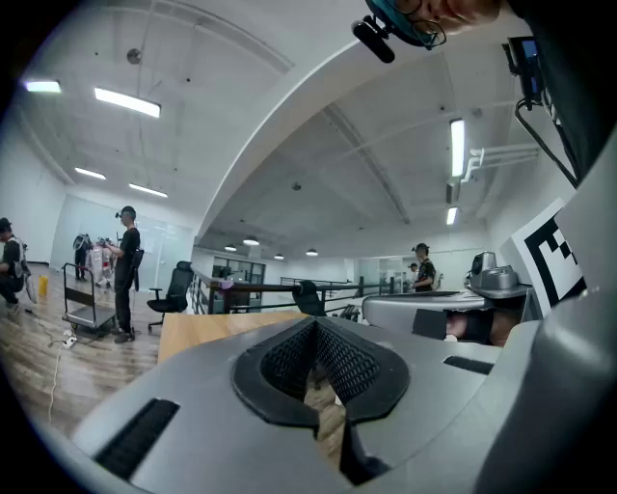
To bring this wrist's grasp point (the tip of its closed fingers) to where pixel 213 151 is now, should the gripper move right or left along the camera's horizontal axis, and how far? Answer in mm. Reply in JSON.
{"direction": "left", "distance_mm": 2200}

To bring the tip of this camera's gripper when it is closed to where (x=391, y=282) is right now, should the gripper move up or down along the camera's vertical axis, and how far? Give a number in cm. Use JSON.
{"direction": "down", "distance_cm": 135.8}

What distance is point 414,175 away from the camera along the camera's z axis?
2743 millimetres

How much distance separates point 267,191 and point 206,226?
1995mm

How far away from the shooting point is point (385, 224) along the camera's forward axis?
570.7 centimetres

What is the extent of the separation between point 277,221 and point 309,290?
4781 millimetres

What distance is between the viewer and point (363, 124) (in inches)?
72.74

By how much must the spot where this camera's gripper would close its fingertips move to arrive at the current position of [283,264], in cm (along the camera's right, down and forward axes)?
(-154.6, 100.6, 778.7)

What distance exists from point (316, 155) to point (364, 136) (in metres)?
1.064

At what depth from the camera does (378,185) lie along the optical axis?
3.475 metres

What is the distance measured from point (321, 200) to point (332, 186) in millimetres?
775

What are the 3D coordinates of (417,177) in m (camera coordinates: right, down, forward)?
(2.465, -1.599, 2.759)

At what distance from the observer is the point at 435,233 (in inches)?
175.27

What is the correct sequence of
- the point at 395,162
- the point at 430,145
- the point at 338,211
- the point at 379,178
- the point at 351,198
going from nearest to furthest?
the point at 430,145, the point at 395,162, the point at 379,178, the point at 351,198, the point at 338,211

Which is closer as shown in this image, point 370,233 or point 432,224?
point 432,224

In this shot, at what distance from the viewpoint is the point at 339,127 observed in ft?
6.361

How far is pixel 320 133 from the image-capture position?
2.217m

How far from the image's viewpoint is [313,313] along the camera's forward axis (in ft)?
5.345

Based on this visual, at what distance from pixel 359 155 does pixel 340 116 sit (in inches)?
36.24

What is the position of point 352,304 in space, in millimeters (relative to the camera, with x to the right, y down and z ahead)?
(664, 963, 2241)

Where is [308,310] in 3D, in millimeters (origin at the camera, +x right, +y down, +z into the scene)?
(-43, 743, 1591)

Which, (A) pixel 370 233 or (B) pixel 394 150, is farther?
(A) pixel 370 233

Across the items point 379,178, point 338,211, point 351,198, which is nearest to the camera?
point 379,178

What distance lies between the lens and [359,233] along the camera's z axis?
6257mm

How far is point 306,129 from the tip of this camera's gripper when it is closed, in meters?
2.942

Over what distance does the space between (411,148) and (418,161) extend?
447 mm

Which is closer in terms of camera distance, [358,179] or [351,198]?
[358,179]
